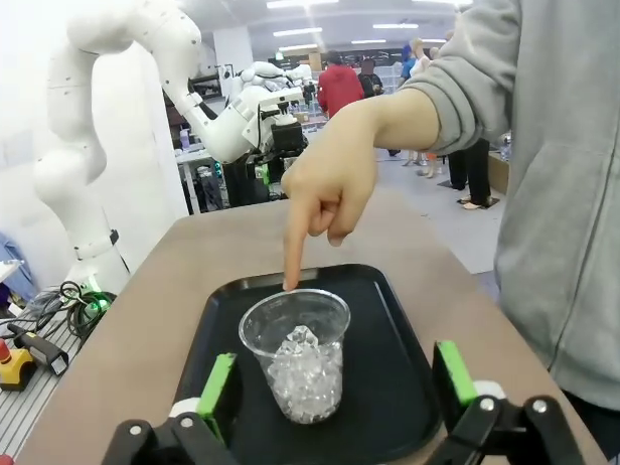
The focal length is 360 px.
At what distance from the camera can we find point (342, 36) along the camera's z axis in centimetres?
539.8

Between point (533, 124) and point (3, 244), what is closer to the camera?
point (533, 124)

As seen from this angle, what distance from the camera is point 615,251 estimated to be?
26.8cm

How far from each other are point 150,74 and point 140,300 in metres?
1.541

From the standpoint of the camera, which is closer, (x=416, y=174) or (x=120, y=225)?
(x=120, y=225)

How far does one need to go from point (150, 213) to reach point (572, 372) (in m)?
1.884

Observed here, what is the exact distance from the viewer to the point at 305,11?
489.2 centimetres

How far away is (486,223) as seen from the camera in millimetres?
2808

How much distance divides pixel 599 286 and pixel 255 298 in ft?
1.485

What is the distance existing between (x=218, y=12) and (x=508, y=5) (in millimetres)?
4939

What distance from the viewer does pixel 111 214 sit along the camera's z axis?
1.762m

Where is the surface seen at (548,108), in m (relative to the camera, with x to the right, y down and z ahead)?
(0.270, -0.143, 0.331)

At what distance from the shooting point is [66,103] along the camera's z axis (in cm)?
60.5

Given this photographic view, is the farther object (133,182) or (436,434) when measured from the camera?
(133,182)

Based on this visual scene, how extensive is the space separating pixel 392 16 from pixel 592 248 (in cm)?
630.6

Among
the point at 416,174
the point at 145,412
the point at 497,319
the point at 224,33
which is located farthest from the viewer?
the point at 224,33

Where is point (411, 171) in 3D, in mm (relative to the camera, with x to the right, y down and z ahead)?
(1320, -799, 4542)

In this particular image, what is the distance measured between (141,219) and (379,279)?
1.636 metres

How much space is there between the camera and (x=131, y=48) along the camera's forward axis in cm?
149.0

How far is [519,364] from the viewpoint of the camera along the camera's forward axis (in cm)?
32.3

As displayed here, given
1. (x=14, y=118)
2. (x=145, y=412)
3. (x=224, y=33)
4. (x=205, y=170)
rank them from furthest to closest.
(x=224, y=33) → (x=205, y=170) → (x=14, y=118) → (x=145, y=412)

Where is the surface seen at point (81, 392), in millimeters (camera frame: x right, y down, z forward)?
(-290, 200, 360)

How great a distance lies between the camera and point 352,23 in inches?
208.81
